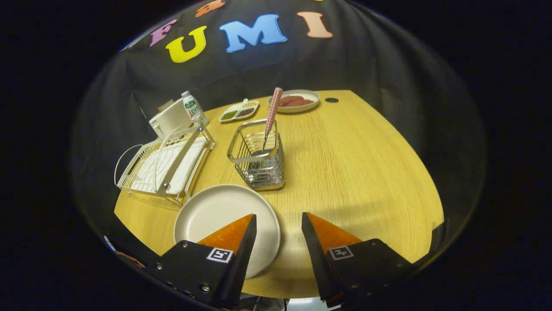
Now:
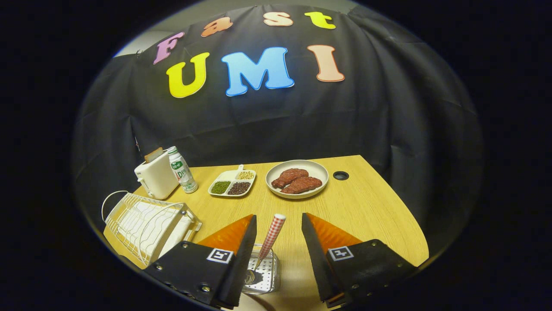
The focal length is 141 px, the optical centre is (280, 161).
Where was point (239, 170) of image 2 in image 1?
[244, 102]
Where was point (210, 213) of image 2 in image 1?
[222, 134]
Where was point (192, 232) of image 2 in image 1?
[206, 150]
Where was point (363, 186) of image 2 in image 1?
[354, 109]
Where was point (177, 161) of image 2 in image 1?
[191, 100]
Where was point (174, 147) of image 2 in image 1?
[186, 92]
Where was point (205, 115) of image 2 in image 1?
[209, 69]
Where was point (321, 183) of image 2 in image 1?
[314, 101]
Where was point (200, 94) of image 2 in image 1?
[201, 55]
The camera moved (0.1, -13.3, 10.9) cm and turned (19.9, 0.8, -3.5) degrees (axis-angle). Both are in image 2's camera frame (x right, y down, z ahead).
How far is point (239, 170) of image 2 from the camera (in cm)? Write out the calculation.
Match in image 1: (244, 102)
Lens distortion: too large to triangulate
Depth by eye: about 54.0 cm
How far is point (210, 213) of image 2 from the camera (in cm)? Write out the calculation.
Match in image 1: (222, 134)
Lens distortion: too large to triangulate
Depth by eye: about 35.1 cm
